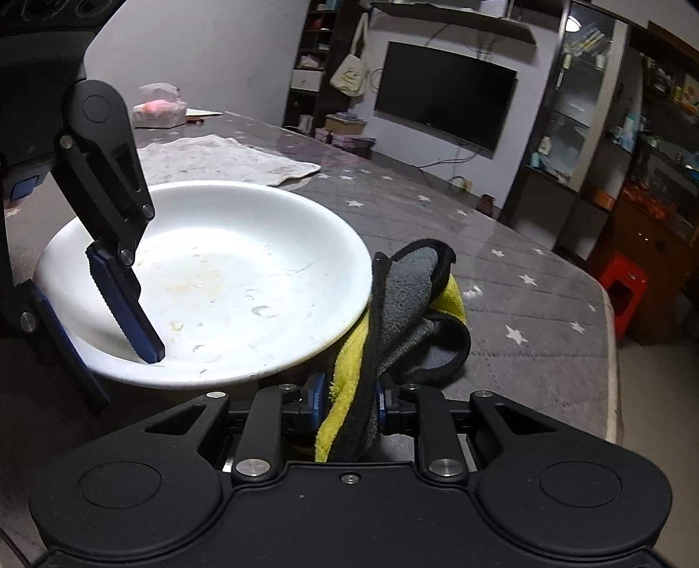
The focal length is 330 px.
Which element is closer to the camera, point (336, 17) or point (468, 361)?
point (468, 361)

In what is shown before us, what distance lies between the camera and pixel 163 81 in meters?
1.620

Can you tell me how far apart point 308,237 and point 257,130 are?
0.597m

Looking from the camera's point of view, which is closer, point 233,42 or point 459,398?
point 459,398

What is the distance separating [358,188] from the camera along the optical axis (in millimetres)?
472

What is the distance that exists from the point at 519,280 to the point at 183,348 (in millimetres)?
347

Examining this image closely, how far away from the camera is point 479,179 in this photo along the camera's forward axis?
2128 millimetres

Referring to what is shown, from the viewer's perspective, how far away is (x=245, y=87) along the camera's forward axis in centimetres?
215.2

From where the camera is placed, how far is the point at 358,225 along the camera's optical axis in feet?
1.187

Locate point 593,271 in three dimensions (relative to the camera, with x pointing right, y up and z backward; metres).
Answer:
(1.499, 0.084, -1.614)

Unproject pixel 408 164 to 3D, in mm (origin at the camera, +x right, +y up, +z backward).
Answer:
(466, 939, -2447)

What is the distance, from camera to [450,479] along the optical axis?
0.050 m

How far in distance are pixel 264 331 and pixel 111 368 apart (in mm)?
98

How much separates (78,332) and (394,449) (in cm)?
17.5

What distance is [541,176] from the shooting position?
154.7 cm

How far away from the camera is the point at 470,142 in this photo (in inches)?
81.18
